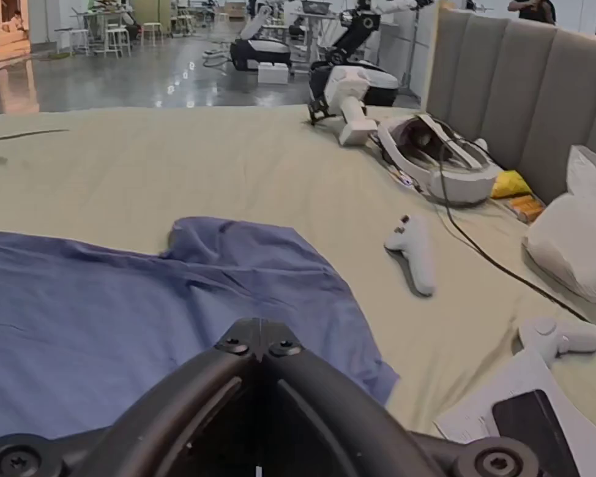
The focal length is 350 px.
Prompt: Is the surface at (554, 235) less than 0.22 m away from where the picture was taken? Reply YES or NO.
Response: NO

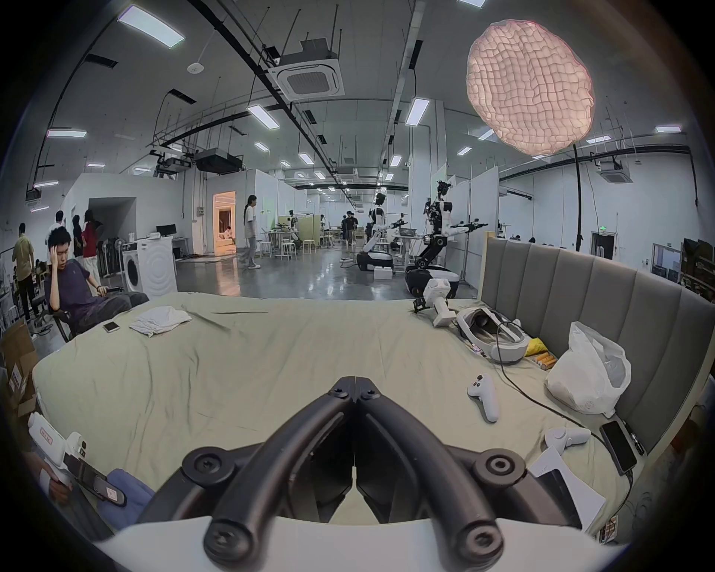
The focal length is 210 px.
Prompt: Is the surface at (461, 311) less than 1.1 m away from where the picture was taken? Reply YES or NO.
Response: YES

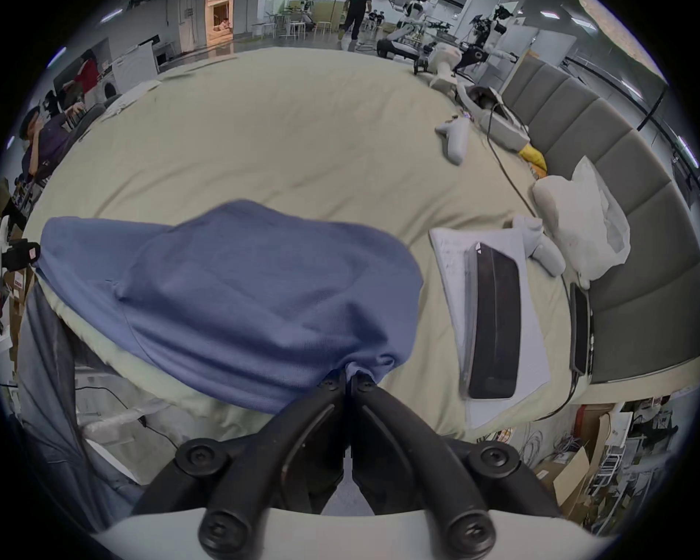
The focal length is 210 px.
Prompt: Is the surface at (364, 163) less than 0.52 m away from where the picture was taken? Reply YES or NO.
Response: YES

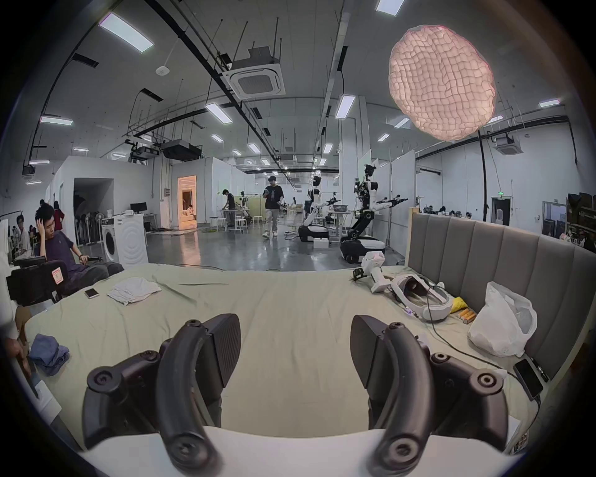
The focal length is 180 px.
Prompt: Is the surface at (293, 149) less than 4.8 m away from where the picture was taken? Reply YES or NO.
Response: NO

